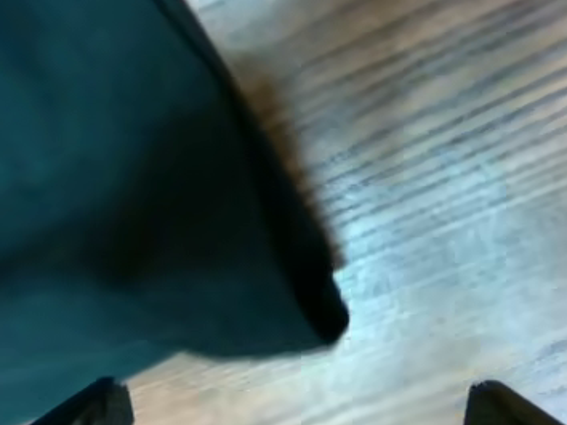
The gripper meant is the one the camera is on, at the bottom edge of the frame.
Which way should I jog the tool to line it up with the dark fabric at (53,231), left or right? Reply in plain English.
Left, as far as I can tell.
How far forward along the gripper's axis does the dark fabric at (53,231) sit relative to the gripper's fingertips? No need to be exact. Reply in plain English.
Estimated 0.05 m.
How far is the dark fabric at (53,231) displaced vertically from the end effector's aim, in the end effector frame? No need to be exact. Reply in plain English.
0.01 m up relative to the gripper axis.
